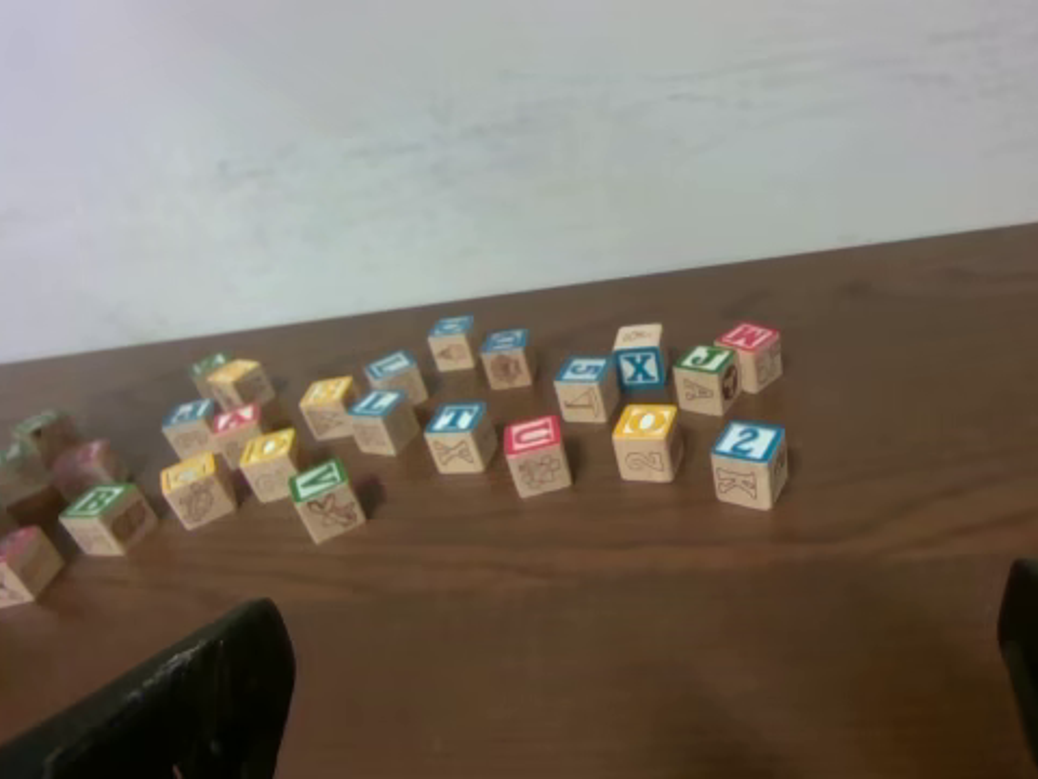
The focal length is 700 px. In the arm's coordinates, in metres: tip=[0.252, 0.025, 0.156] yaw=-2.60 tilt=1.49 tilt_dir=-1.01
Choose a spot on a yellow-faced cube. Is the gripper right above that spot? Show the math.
Yellow-faced cube: pixel (200, 490)
Going straight down, the gripper lands: below the image
Offset right in the image ≈ -0.278 m
Offset up in the image ≈ 0.260 m
Image right, in the arm's axes = (cos(yaw), sin(yaw)) = (cos(-2.60), sin(-2.60)) = (-0.857, -0.516)
Image up, in the arm's axes = (-sin(yaw), cos(yaw)) = (0.516, -0.857)
Move = offset right * image right + offset up * image up = -0.278 * (-0.857, -0.516) + 0.260 * (0.516, -0.857) = (0.372, -0.079) m
Target = tip + move = (0.252, 0.025) + (0.372, -0.079) = (0.624, -0.054) m
Length of the move = sqrt(0.372^2 + (-0.079)^2) = 0.380 m
Lined up (within 0.02 m)? 0.380 >= 0.02, so no
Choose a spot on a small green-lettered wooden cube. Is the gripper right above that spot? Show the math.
Small green-lettered wooden cube: pixel (323, 496)
Going straight down, the gripper lands: below the image
Offset right in the image ≈ -0.187 m
Offset up in the image ≈ 0.232 m
Image right, in the arm's axes = (cos(yaw), sin(yaw)) = (cos(-2.60), sin(-2.60)) = (-0.857, -0.516)
Image up, in the arm's axes = (-sin(yaw), cos(yaw)) = (0.516, -0.857)
Move = offset right * image right + offset up * image up = -0.187 * (-0.857, -0.516) + 0.232 * (0.516, -0.857) = (0.280, -0.102) m
Target = tip + move = (0.252, 0.025) + (0.280, -0.102) = (0.532, -0.077) m
Length of the move = sqrt(0.280^2 + (-0.102)^2) = 0.298 m
Lined up (within 0.02 m)? 0.298 >= 0.02, so no
